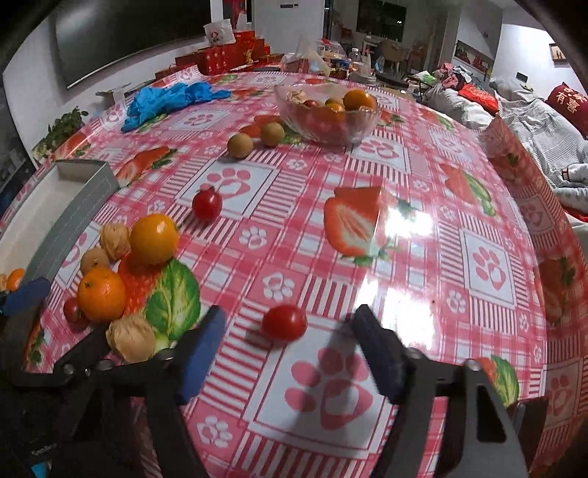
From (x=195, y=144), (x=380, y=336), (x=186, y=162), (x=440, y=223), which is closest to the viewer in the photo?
(x=380, y=336)

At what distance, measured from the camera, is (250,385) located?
10.3 centimetres

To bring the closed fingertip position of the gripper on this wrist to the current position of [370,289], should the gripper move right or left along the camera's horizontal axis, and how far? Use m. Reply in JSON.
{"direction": "right", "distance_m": 0.051}

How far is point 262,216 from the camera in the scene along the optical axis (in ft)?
0.548

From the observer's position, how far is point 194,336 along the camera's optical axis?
83mm

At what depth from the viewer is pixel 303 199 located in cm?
17.8

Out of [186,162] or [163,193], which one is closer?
[163,193]

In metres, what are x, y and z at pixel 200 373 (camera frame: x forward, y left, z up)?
(0.075, 0.034, -0.048)

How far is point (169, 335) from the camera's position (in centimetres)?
11.5

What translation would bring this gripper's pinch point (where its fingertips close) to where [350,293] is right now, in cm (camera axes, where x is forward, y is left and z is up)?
(0.4, -3.7, 1.1)

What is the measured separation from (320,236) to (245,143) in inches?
4.70

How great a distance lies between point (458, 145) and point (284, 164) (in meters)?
0.328

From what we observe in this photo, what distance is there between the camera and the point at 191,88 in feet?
1.030

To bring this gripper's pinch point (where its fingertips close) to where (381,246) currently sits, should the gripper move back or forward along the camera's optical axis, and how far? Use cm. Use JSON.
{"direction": "forward", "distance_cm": 2.4}

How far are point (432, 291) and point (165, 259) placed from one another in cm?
18.4

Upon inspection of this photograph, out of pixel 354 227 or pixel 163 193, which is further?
pixel 163 193

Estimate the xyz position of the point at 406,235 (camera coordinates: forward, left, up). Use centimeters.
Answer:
(16.0, -9.3, 1.2)

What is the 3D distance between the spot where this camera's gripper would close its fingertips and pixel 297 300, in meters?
0.009

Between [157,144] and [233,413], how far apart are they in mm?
307

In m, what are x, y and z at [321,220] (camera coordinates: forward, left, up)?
(0.166, -0.025, 0.023)

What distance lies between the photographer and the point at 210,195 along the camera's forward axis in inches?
6.00

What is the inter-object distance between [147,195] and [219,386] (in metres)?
0.180

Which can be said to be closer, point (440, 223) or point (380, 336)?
point (380, 336)

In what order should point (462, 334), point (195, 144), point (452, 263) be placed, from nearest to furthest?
point (462, 334), point (452, 263), point (195, 144)

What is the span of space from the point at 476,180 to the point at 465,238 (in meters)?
0.143

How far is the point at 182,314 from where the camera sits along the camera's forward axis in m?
0.123

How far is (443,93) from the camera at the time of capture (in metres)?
1.375
